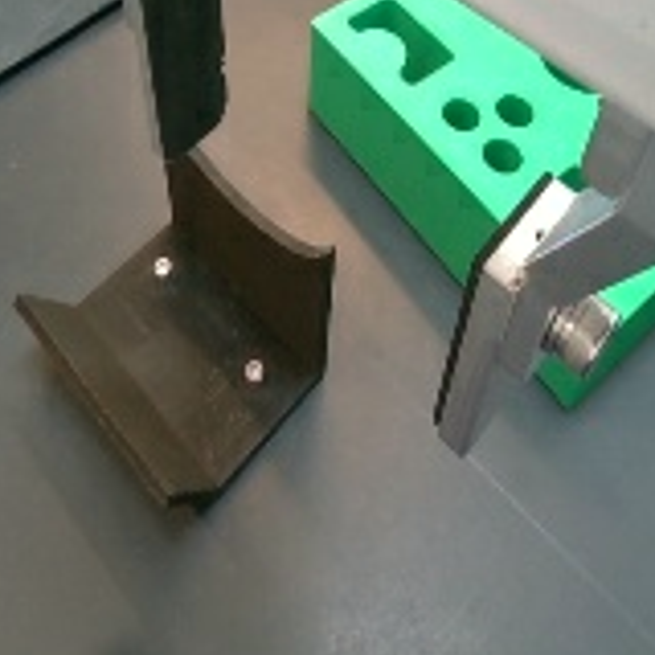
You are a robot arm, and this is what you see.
**Need depth of the fixture seen at x=182, y=362 from the camera. Roughly is fine.**
About 33 centimeters.

**Point x=92, y=268 is how far from the camera? Roughly is fine.**
37 centimeters or so.

**What's the depth to point x=153, y=255? Roughly is fine.**
Depth: 37 centimeters.

**How far is point x=210, y=325 from me, looking through this camera? Roughly is fine.**
Estimated at 35 centimeters.

**Identify whichever of point x=395, y=513 and point x=366, y=59 lies farther from the camera.**
My answer is point x=366, y=59.

**Tell me how far into the scene point x=403, y=358 sits, measured from the camera. Roughly is fine.**
I'd estimate 35 centimeters.

**What's the 3D distance point x=395, y=513 to the fixture seen at x=182, y=362? Roughly is fine.**
roughly 12 centimeters

